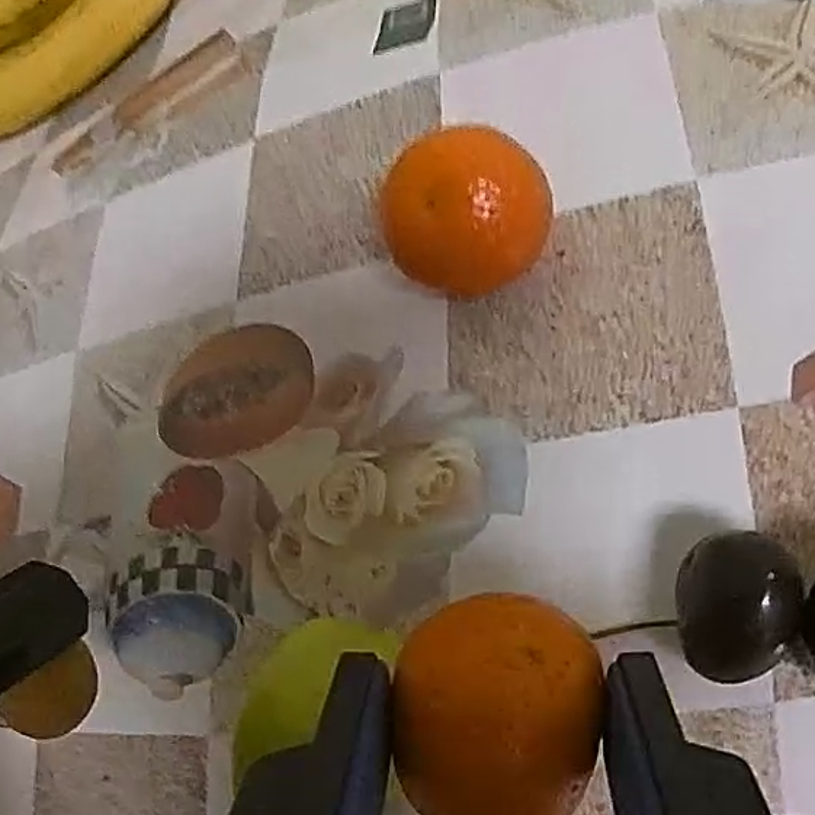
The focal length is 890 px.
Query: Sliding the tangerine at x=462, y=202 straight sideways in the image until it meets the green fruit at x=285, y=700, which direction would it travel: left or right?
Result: Left.
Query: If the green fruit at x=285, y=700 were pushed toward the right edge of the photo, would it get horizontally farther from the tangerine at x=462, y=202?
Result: No.
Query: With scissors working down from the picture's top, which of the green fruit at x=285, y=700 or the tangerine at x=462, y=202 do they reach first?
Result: The tangerine.
